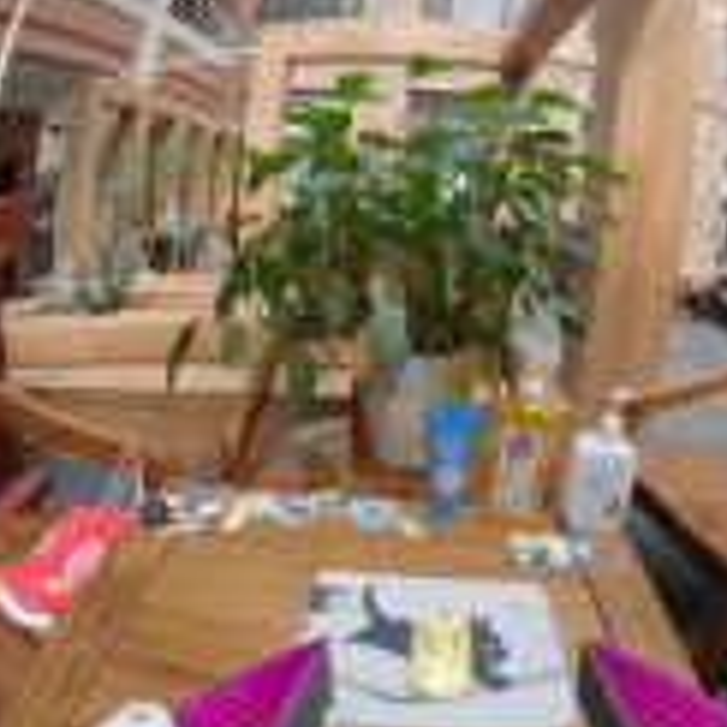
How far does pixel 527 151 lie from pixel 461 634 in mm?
949

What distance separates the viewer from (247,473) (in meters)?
1.031

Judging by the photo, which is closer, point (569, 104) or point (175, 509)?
point (175, 509)

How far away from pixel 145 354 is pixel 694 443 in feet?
9.080

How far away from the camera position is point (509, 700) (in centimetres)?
37.4

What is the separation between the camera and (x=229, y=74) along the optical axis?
259.84 inches

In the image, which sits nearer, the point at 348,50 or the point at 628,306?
the point at 628,306

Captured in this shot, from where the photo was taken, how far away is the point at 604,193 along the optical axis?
151.1cm

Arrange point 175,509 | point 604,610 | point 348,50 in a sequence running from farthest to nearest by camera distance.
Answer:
point 348,50, point 175,509, point 604,610

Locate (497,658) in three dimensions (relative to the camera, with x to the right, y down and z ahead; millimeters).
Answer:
(121, 277, 425)

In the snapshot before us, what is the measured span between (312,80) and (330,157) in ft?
21.421

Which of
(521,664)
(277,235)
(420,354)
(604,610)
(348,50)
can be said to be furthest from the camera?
(348,50)

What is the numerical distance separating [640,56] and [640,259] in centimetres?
73.3

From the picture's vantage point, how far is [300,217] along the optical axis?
1253 mm

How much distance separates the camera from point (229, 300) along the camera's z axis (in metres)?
1.193

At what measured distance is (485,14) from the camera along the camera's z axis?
5.333 metres

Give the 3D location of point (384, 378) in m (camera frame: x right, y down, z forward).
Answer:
(0.035, 0.024, 0.896)

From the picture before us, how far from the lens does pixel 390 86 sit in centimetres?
619.7

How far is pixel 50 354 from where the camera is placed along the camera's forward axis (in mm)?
2334

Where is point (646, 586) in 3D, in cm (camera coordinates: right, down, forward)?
(33.3, 25.9, 51.2)

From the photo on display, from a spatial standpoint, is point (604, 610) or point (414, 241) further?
point (414, 241)

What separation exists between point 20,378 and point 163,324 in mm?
734

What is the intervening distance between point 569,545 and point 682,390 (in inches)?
35.38
